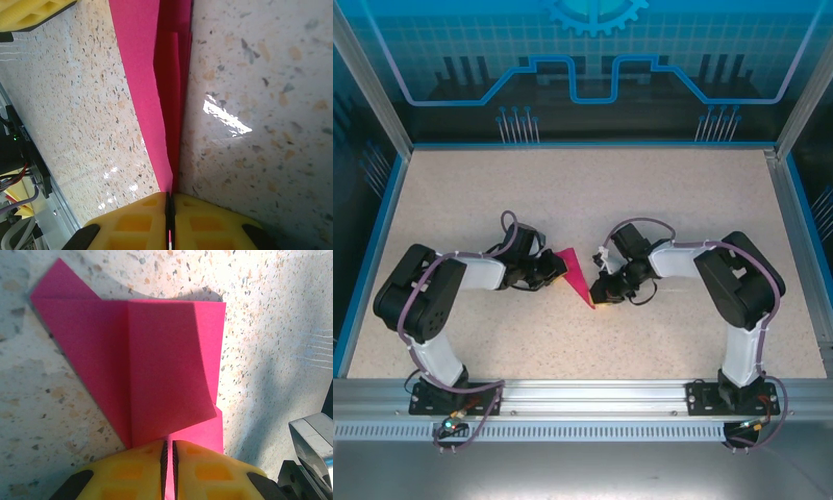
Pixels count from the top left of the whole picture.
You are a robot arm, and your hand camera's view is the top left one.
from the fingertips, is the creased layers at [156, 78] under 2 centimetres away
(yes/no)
No
